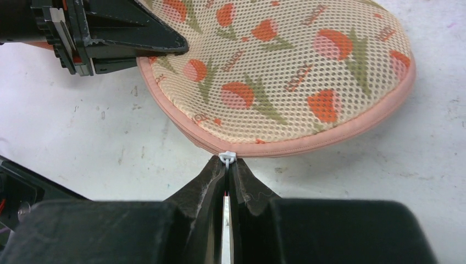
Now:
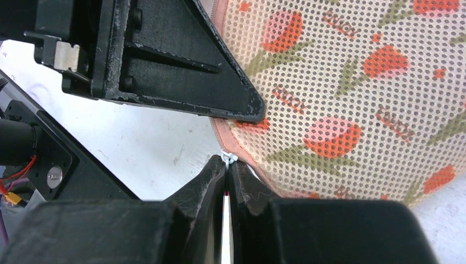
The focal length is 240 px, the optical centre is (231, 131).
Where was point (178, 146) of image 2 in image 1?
[119, 148]
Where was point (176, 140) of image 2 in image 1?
[116, 143]
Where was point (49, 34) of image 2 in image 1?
moved
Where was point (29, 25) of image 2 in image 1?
moved
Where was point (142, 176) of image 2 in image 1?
[97, 184]
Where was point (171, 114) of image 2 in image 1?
[109, 123]
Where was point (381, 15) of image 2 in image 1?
out of view
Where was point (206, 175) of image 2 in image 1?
on the gripper
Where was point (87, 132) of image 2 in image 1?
[46, 164]
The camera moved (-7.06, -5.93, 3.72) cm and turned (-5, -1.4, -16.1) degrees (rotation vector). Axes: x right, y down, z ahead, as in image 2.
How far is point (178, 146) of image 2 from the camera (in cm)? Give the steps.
Match in image 1: (119, 148)
Lens distortion: small
Without the rotation = (119, 148) rotated by (5, 1.4, 16.1) degrees = (128, 97)
Parallax in x = 128 - 178 = -50 px
Pixels from centre = 128 - 231 = -103 px
Depth = (focal length × move right - pixels from centre × move ahead) / parallax = (240 × (-7.06) - (-103) × 3.72) / (-50) = (-1694.4 - (-383.16)) / (-50) = -1311.24 / (-50) = 26.2 cm
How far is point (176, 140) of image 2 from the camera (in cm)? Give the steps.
Match in image 1: (116, 143)
Lens distortion: small
Without the rotation = (116, 143) rotated by (5, 1.4, 16.1) degrees = (127, 91)
Parallax in x = 127 - 176 = -49 px
Pixels from centre = 127 - 231 = -104 px
Depth = (focal length × move right - pixels from centre × move ahead) / parallax = (240 × (-7.06) - (-104) × 3.72) / (-49) = (-1694.4 - (-386.88)) / (-49) = -1307.52 / (-49) = 26.7 cm
